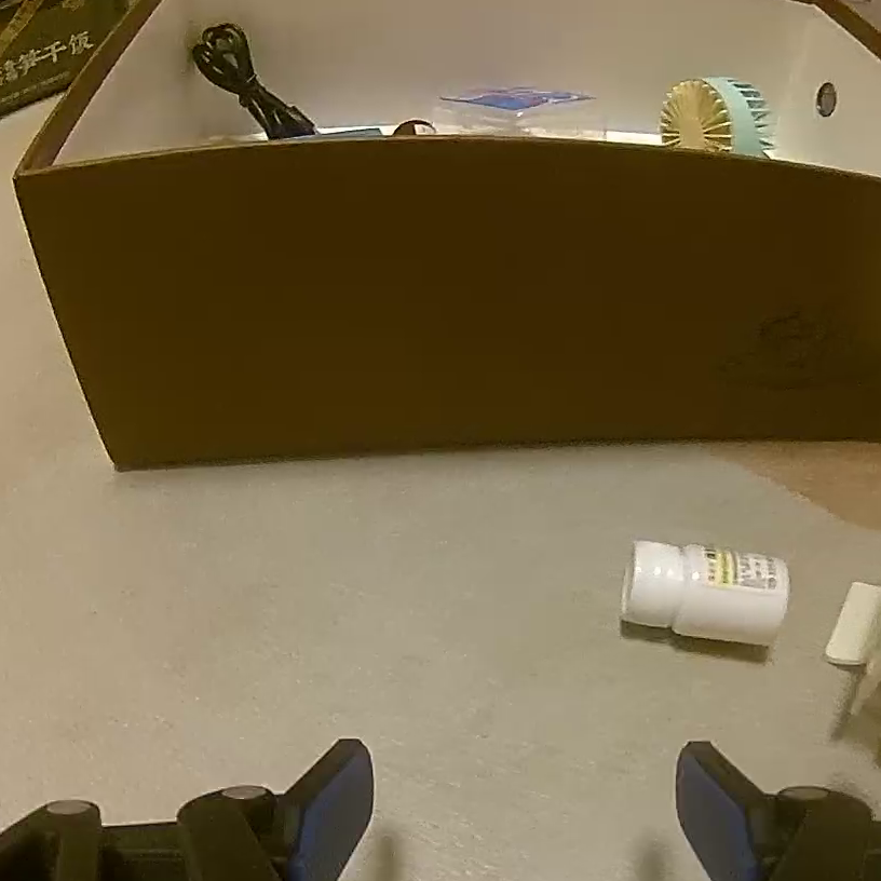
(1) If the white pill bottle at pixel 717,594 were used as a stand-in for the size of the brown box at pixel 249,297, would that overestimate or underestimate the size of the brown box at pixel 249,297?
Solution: Underestimate.
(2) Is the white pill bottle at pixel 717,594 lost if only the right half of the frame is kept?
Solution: No.
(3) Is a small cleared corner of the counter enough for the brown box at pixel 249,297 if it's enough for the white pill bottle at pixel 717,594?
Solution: No.
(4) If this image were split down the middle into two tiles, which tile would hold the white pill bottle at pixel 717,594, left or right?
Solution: Right.
